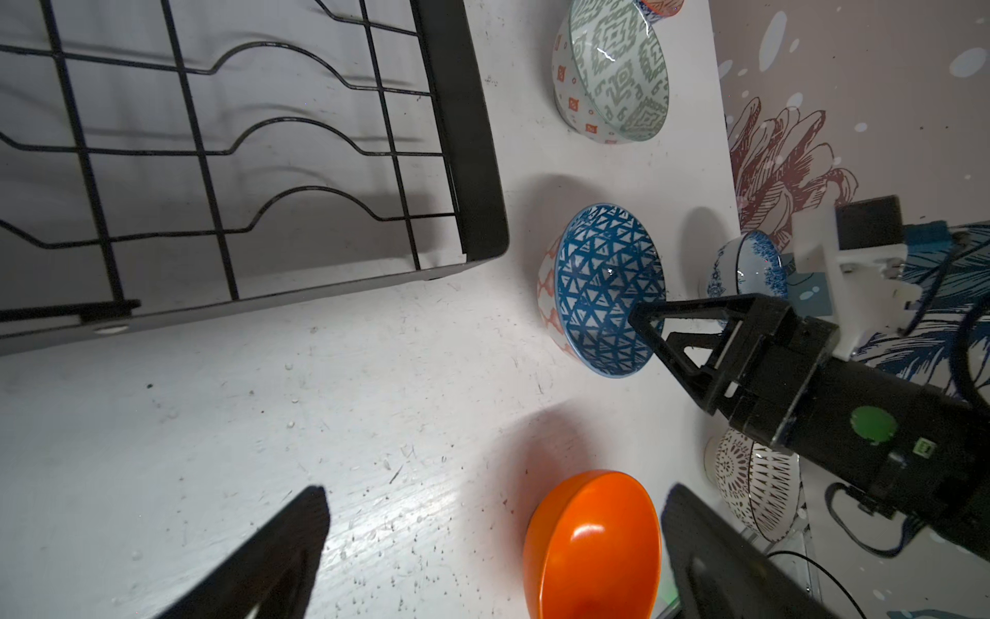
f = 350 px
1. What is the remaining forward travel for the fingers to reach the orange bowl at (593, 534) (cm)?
About 10.4 centimeters along the axis.
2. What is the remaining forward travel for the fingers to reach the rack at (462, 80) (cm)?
About 15.8 centimeters along the axis.
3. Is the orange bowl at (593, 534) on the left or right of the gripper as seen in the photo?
right
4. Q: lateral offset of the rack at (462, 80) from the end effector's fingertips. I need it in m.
For the rack at (462, 80): 0.014 meters left.
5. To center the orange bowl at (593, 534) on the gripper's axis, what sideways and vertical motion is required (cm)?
Move 8.0 centimeters right and 18.4 centimeters down.
